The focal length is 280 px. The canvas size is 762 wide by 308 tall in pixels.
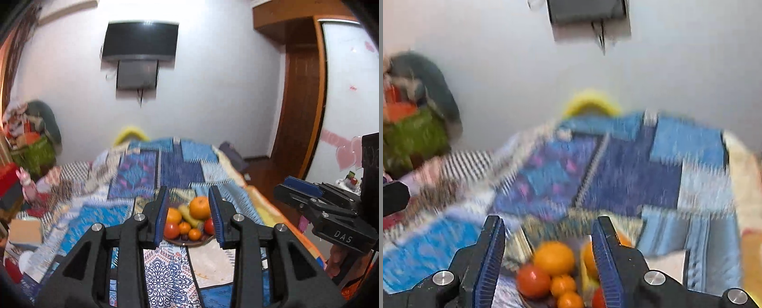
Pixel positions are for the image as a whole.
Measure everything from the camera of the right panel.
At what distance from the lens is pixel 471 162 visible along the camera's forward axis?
1076mm

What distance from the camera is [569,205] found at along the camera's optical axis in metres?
0.596

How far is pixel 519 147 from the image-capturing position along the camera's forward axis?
2.892 ft

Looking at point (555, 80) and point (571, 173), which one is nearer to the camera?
point (571, 173)

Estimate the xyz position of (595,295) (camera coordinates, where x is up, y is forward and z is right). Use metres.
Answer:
(-0.179, 0.329, 0.033)

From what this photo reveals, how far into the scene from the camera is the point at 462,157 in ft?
3.650

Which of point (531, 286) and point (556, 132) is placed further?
point (556, 132)

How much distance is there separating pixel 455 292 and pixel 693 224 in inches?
19.96

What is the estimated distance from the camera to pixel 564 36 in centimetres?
144.2

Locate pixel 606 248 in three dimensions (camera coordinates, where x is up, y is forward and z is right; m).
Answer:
(-0.035, 0.100, 0.013)

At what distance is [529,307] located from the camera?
34.4cm

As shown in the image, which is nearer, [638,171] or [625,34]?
[638,171]

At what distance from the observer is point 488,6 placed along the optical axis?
4.731ft

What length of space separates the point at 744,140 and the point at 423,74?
1.985 meters

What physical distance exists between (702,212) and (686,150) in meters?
0.198

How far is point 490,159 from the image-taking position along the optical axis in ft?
3.546

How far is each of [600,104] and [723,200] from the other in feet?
3.635

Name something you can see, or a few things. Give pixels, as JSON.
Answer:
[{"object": "big orange", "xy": [587, 258]}]
